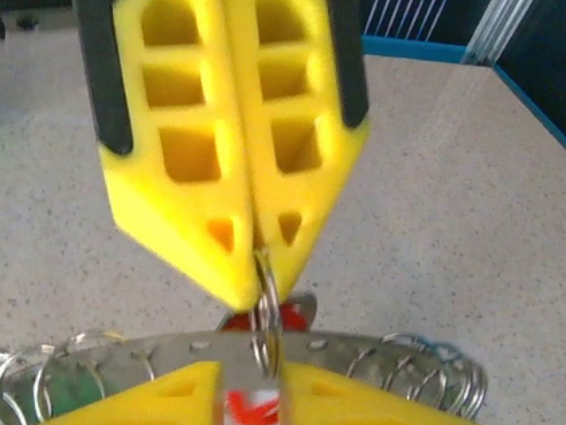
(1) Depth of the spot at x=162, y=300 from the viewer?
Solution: about 38 centimetres
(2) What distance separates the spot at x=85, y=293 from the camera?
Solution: about 37 centimetres
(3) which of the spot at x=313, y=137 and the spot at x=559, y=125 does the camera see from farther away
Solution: the spot at x=559, y=125
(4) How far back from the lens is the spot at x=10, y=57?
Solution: about 55 centimetres
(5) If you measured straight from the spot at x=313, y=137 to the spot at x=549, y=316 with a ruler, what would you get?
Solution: about 45 centimetres
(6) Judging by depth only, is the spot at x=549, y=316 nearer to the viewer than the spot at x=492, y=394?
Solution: no
